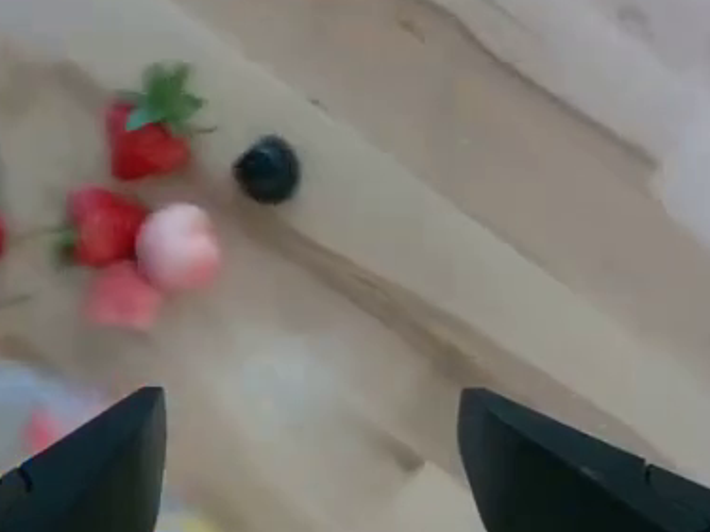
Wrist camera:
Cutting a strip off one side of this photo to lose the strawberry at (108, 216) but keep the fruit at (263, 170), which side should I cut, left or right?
left
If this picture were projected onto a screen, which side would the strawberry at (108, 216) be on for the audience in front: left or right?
left
